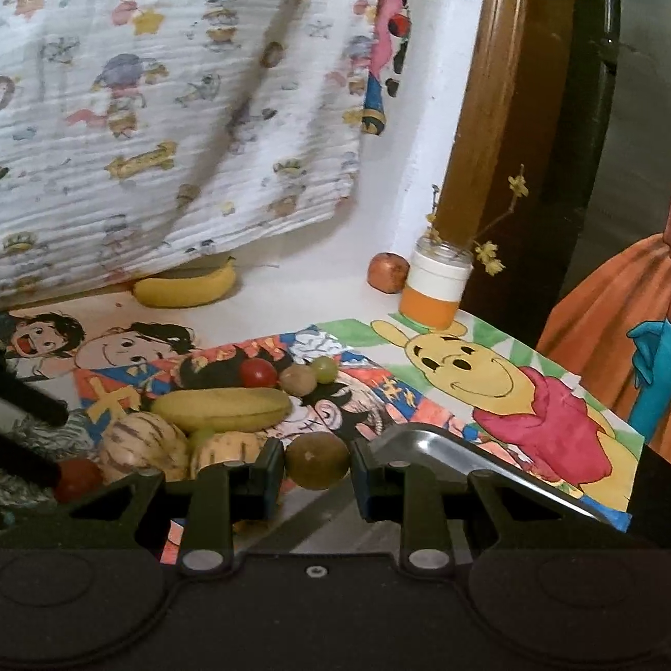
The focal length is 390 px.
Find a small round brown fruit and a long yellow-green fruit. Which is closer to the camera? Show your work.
Small round brown fruit: pixel (316, 457), depth ≈ 14.5 cm
Long yellow-green fruit: pixel (156, 292), depth ≈ 38.9 cm
Comparison: 14.5 < 38.9
Answer: small round brown fruit
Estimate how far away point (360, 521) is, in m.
0.22
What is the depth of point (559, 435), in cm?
32.7
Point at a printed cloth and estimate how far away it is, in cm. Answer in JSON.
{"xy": [78, 145], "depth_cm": 26.3}
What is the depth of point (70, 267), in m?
0.32
